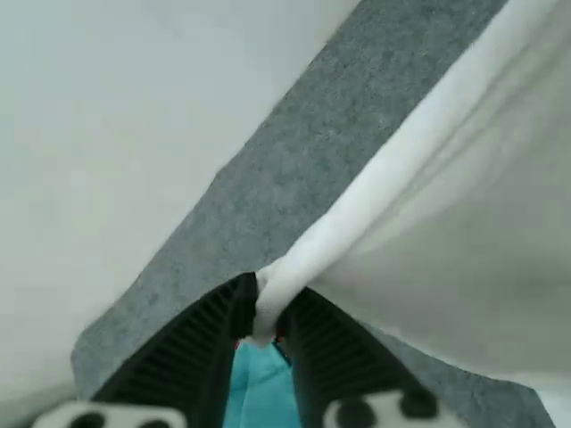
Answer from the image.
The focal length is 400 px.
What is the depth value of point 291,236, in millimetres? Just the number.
417
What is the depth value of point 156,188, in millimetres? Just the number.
496
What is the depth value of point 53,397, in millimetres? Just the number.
680
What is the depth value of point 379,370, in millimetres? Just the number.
88
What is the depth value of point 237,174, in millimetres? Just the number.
500
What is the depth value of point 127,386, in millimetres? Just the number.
83
